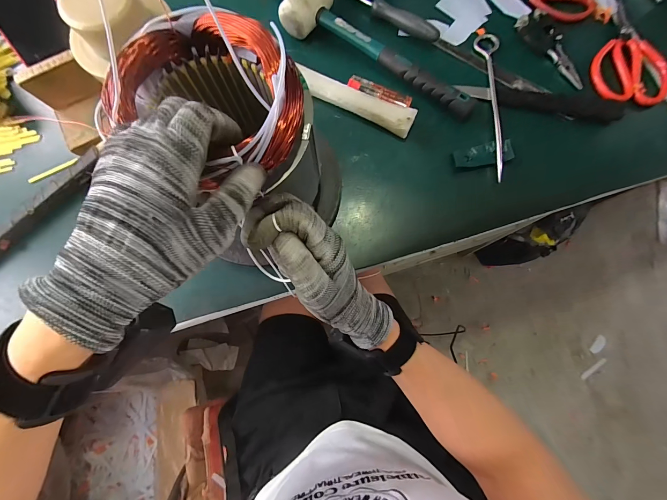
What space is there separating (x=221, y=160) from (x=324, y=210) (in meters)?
0.18

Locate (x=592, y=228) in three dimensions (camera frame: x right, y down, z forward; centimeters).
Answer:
(85.9, -7.0, 99.6)

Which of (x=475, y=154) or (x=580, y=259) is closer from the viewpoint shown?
(x=475, y=154)

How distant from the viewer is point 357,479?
0.814 ft

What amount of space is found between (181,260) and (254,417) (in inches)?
14.71

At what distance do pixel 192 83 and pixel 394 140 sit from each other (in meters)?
0.24

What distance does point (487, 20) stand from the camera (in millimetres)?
423

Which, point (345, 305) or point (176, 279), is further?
point (345, 305)

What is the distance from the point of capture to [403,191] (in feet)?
1.27

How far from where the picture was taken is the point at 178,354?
3.194 ft

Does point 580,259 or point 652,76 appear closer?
point 652,76

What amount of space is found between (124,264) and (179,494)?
1.743ft

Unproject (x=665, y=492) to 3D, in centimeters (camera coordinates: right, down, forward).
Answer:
(111.9, 81.5, 100.9)

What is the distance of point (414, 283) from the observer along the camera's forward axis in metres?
1.04

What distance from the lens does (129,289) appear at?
157mm

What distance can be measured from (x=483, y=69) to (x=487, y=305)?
0.85 meters

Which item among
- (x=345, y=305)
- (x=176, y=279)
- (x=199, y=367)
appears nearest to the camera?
(x=176, y=279)

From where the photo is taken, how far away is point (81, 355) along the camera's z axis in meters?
0.16

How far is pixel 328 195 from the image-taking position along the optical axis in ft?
1.21

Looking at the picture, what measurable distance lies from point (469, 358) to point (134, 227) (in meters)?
1.10

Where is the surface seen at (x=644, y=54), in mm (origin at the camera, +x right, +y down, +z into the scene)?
(396, -249, 382)

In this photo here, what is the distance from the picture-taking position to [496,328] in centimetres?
104.3

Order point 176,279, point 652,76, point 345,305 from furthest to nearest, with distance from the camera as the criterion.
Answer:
point 652,76, point 345,305, point 176,279
